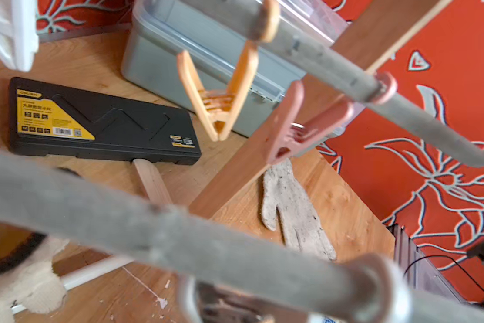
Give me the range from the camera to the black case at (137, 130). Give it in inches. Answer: 15.9 in
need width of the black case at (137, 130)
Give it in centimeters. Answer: 8.9 cm
